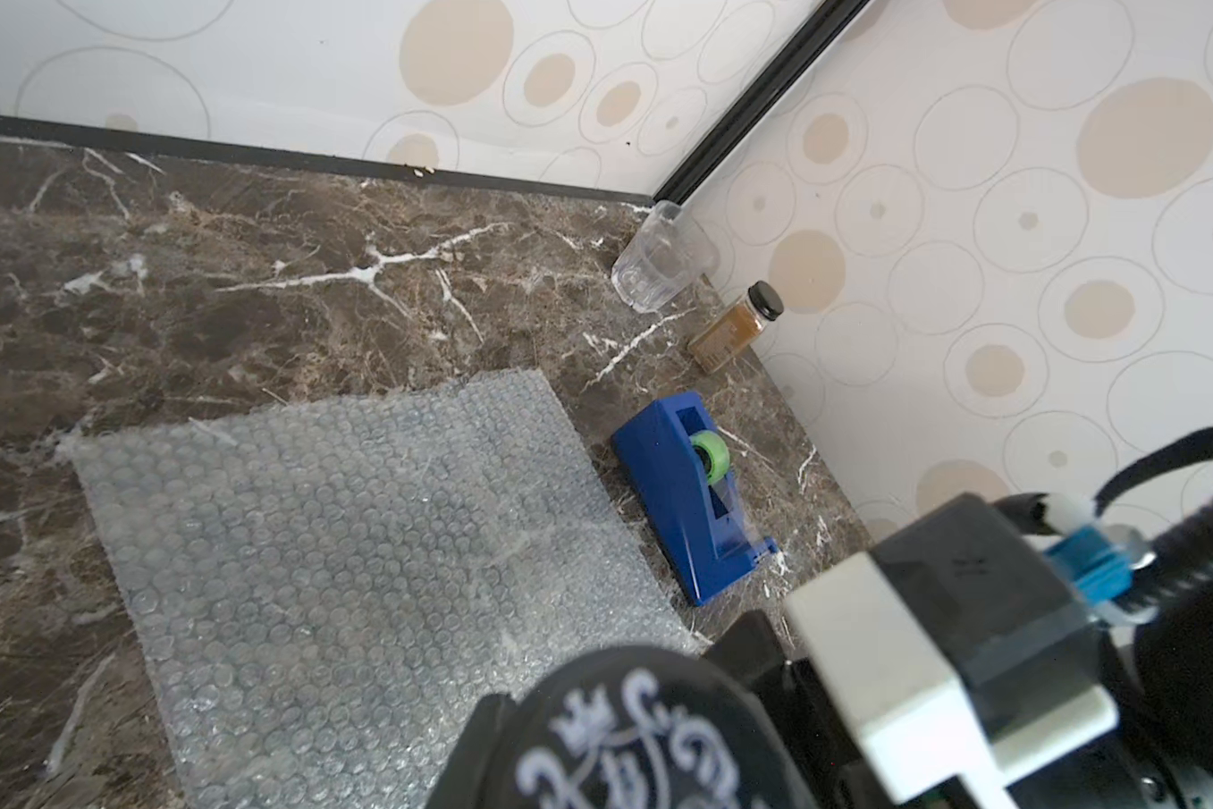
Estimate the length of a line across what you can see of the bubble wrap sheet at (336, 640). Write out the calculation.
Real span ≈ 30.6 cm
Opposite edges: (158, 700), (635, 541)
Span in pixels = sqrt((635 - 158)^2 + (700 - 541)^2) = 503 px
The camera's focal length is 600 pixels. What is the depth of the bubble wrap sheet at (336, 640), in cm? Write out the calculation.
Depth = focal length * real span / span in pixels = 600 * 30.6 / 503 = 36.5 cm
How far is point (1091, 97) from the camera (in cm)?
61.0
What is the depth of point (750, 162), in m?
0.837
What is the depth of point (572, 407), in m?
0.520
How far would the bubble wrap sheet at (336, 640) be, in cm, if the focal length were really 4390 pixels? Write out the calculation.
Depth = focal length * real span / span in pixels = 4390 * 30.6 / 503 = 267.1 cm
